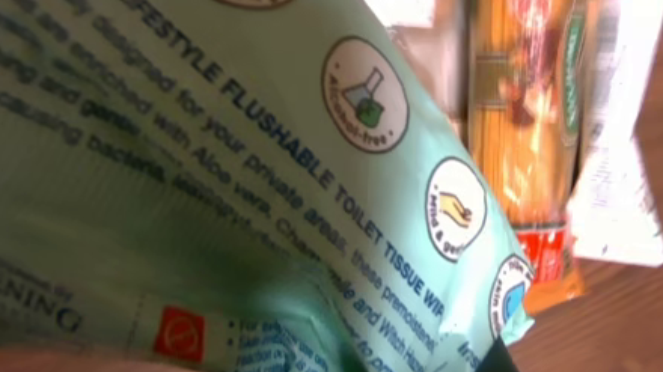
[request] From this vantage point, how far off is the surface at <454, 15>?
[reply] approx. 27.0 centimetres
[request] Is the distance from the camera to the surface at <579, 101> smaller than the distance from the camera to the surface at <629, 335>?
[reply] yes
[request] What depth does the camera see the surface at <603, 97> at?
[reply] approx. 29.0 centimetres
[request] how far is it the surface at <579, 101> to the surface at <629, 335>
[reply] approx. 23.5 centimetres
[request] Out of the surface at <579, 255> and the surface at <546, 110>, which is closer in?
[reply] the surface at <546, 110>
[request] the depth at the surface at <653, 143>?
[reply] approx. 35.1 centimetres
